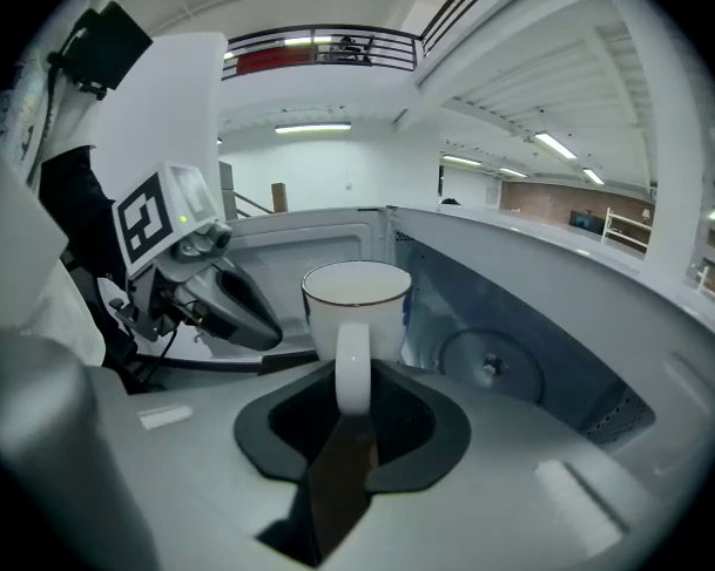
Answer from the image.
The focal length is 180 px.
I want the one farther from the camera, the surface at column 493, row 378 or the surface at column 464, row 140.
The surface at column 464, row 140

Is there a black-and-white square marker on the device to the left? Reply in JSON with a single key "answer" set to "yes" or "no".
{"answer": "yes"}

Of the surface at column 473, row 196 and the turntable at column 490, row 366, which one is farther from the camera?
The surface at column 473, row 196

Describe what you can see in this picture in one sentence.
A white cup with a dark rim sits just beyond the dark jaws of a gripper, in front of an open microwave, with a second gripper carrying a black-and-white square marker on the left and a bright, white-walled building behind.

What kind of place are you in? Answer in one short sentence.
I'm indoors, in a large white-walled space with ceiling lights and a railed upper level.

